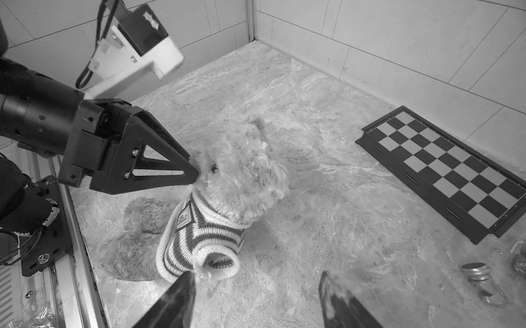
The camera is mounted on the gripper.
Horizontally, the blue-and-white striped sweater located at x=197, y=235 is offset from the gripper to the left.
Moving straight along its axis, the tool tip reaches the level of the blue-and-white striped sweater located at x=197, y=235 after nine centimetres.
